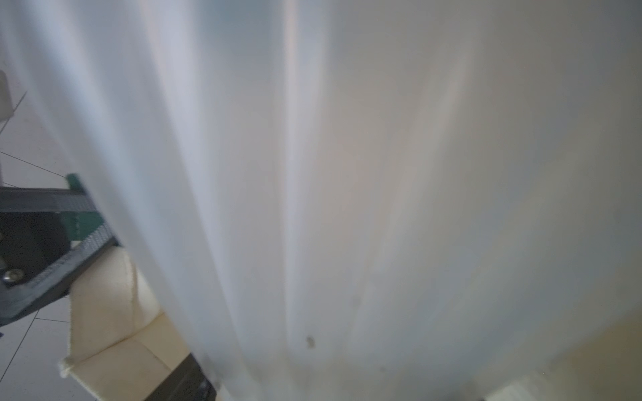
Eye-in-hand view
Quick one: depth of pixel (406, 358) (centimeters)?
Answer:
14.1
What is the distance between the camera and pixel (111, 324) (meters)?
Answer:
0.150
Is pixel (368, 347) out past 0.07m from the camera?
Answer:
yes
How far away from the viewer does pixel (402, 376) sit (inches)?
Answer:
2.7
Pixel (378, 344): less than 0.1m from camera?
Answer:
yes
